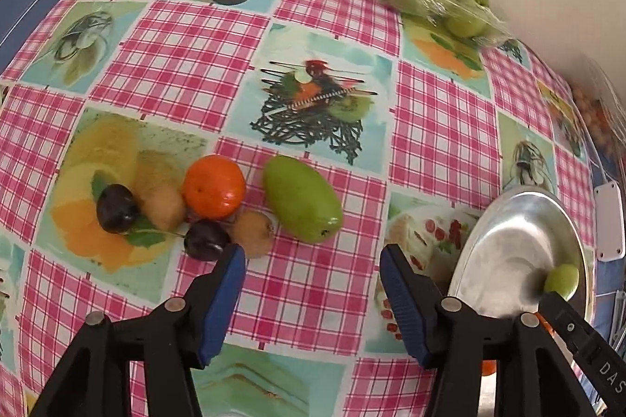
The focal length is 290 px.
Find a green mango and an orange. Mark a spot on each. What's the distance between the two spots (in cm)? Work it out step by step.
Green mango: pixel (307, 208), depth ≈ 15.4 cm
Orange: pixel (215, 181), depth ≈ 14.9 cm
Offset across the image ≈ 5.3 cm
Depth offset = 15.4 - 14.9 = 0.5 cm
Distance = √(offset across the image² + depth offset²) = √(5.3² + 0.5²) = 5.3 cm
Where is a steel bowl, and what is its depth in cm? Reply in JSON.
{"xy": [524, 235], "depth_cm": 21.5}
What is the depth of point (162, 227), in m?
0.148
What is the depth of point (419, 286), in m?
0.082
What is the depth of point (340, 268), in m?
0.177
